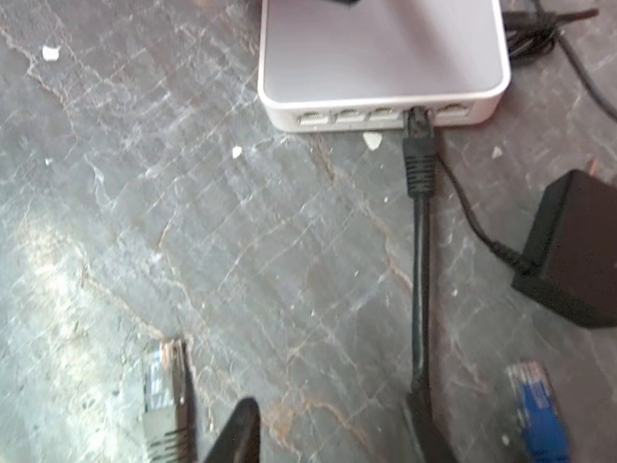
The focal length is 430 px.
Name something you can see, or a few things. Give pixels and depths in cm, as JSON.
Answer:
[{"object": "grey connector", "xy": [163, 406], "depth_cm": 16.3}]

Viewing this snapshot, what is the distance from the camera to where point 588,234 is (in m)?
0.165

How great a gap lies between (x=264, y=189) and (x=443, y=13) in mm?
105

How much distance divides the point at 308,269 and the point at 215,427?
6.5cm

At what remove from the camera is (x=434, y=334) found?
0.180 meters

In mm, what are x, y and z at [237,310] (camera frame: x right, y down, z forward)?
(-29, 29, 180)

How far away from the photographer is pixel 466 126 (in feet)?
0.659

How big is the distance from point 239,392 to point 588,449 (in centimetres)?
13.7

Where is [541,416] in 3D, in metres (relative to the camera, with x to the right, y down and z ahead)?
(0.086, 0.063, 0.164)

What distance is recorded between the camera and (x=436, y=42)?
16.9cm

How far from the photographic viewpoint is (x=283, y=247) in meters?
0.185

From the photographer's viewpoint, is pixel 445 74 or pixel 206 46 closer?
pixel 445 74

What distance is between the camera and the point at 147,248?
0.603ft

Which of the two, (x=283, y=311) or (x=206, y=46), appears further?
(x=206, y=46)

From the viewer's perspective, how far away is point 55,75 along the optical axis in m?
0.199

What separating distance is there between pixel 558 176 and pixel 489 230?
0.044 meters

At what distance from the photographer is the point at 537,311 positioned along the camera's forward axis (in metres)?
0.183
